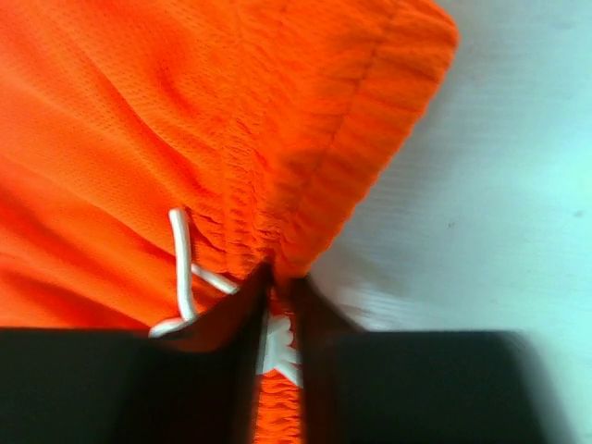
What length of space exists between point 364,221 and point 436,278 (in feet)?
0.132

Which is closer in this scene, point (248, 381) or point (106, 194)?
point (248, 381)

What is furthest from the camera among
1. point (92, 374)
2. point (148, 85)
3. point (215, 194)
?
point (215, 194)

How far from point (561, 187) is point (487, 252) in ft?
0.109

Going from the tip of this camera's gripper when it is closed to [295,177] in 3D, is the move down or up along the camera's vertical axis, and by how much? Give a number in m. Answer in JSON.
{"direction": "up", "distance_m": 0.033}

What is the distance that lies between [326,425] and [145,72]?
0.355ft

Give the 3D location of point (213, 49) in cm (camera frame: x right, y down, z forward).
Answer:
(-2.4, -5.1, 10.4)

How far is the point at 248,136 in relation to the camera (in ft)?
0.383

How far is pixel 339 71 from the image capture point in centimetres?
9.6

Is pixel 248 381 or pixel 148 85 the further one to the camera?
pixel 148 85

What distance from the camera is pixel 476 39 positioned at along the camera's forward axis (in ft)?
0.290

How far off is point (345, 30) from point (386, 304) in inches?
4.62

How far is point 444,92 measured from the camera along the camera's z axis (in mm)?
99

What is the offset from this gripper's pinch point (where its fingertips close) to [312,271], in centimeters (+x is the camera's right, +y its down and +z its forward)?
(1.3, 0.3, 1.3)

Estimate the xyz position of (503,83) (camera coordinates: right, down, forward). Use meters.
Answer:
(0.054, -0.038, 0.093)

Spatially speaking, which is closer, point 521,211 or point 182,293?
point 521,211

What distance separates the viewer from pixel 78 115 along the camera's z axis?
0.126 metres

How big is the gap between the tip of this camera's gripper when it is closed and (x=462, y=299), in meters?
0.077

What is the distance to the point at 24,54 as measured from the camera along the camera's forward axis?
116 millimetres

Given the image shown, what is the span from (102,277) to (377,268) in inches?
5.12

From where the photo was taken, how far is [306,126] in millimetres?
106

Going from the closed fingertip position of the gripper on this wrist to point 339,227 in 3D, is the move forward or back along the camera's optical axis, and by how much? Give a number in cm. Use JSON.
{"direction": "back", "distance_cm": 2.4}

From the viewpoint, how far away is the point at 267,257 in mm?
142

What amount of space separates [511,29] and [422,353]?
0.089 m

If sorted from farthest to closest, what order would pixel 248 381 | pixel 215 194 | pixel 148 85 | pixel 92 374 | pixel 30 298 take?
pixel 30 298 > pixel 215 194 > pixel 148 85 > pixel 248 381 > pixel 92 374

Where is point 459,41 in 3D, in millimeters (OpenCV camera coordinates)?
(41, -47, 90)

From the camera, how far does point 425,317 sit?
0.165 m
